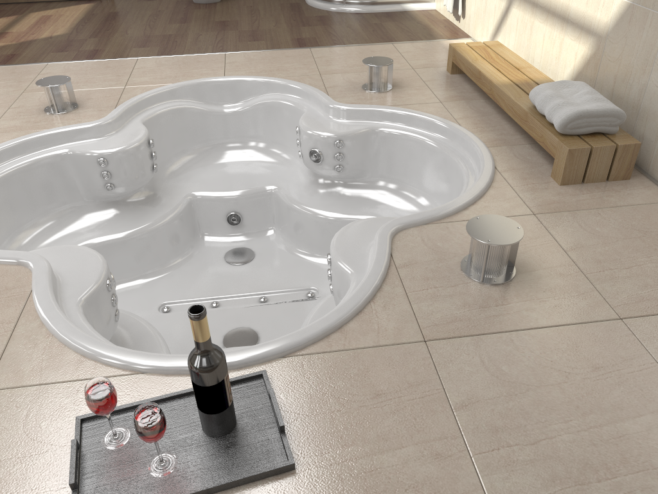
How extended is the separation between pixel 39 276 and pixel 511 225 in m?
1.29

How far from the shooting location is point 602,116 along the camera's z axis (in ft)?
6.31

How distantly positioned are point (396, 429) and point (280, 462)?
24 centimetres

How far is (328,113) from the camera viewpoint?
2624 millimetres

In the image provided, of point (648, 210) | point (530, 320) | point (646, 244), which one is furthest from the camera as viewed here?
point (648, 210)

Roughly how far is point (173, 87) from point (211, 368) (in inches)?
84.0

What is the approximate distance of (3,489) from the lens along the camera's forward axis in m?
1.06

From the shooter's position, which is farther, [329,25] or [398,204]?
[329,25]

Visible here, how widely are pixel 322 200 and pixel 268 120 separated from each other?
0.58 m

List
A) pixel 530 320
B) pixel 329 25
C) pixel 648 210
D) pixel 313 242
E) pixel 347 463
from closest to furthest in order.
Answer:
pixel 347 463
pixel 530 320
pixel 648 210
pixel 313 242
pixel 329 25

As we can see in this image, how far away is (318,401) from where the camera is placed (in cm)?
122

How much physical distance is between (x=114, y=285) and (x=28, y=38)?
2677 millimetres

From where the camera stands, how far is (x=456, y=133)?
233cm

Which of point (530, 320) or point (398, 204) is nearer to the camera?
point (530, 320)

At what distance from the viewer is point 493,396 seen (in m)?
1.22

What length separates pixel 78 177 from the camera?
247 cm

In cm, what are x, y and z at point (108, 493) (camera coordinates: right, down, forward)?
(-40, 45, 104)

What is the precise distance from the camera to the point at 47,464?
1.11 m

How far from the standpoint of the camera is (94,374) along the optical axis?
1292 mm

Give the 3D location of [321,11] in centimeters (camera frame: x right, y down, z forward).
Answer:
(-5, -172, 417)

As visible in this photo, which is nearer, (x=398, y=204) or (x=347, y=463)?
(x=347, y=463)

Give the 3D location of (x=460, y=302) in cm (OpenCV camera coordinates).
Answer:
(34, 14, 147)

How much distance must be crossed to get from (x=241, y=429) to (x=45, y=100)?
2.27 meters
